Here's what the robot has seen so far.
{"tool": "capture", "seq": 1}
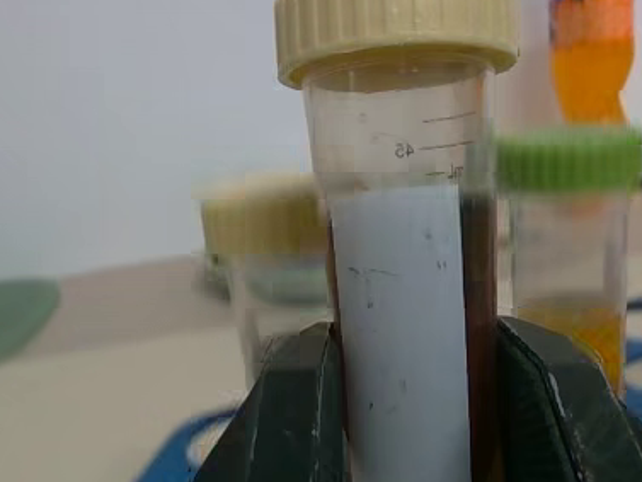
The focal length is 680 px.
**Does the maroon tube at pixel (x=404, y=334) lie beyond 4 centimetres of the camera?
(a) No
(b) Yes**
b

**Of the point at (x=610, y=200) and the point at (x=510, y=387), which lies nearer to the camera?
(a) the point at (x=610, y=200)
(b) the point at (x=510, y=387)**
b

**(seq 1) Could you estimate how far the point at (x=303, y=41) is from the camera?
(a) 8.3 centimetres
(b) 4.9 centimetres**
a

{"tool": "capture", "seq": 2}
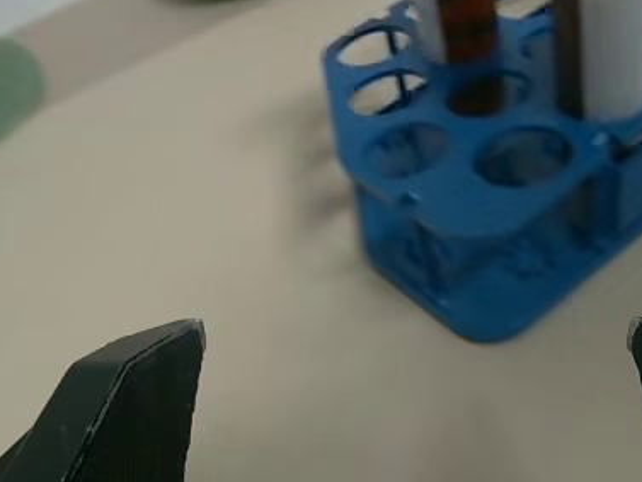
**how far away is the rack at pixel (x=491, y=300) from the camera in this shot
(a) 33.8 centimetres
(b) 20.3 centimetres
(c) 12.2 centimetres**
b

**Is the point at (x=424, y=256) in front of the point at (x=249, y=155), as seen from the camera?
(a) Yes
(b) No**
a

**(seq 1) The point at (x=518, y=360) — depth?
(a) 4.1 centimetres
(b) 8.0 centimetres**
b

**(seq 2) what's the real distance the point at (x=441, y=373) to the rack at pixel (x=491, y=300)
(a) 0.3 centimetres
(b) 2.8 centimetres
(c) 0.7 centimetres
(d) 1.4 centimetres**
b

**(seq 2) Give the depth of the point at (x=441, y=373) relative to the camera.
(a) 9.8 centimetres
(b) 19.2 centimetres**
b

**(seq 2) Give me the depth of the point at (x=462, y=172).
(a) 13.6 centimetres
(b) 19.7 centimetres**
b

